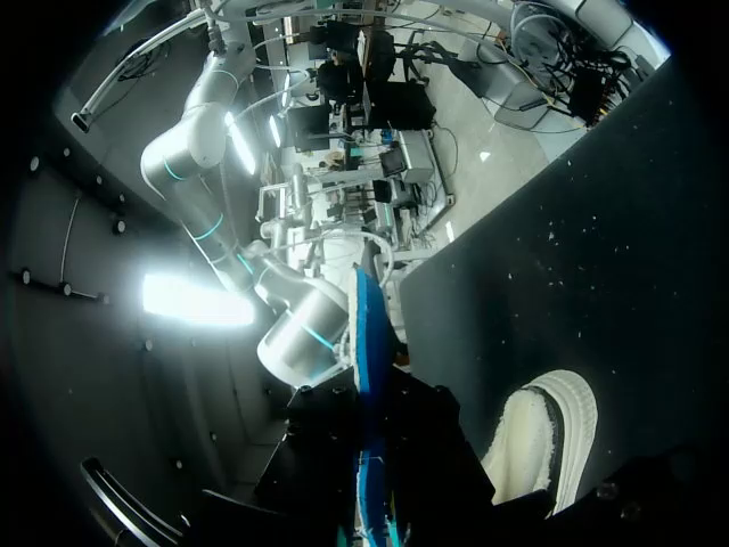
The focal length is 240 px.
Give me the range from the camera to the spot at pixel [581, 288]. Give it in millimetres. 123 millimetres
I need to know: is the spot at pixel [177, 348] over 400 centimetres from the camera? nope
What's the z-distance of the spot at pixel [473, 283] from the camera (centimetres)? 28.4 centimetres
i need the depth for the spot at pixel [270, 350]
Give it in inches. 13.3 inches
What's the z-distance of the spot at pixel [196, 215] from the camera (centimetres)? 39.2 centimetres
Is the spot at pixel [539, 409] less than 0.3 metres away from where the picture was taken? yep
